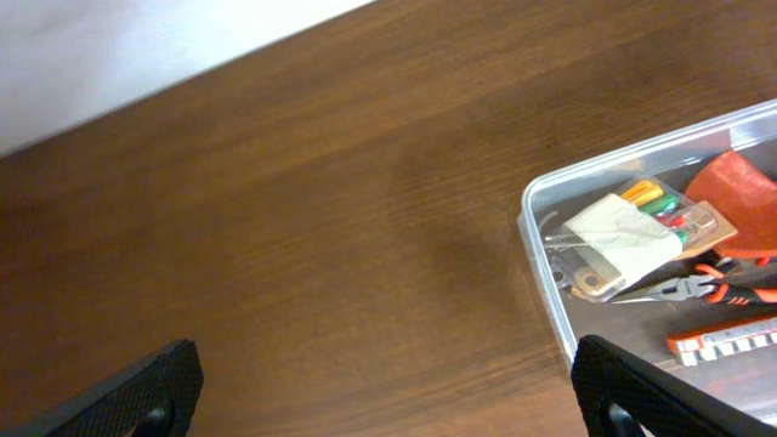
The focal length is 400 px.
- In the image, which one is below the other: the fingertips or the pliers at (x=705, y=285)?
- In the image, the fingertips are below the pliers at (x=705, y=285).
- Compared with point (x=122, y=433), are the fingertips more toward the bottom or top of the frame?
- The fingertips are nearer the top of the frame than point (x=122, y=433).
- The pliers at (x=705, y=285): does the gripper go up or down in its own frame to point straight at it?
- It's down.
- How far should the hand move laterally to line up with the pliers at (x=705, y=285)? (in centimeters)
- It's 26.5 cm to the right.
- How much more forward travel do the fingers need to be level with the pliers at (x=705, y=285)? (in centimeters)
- Roughly 19.8 cm ahead of the tips.
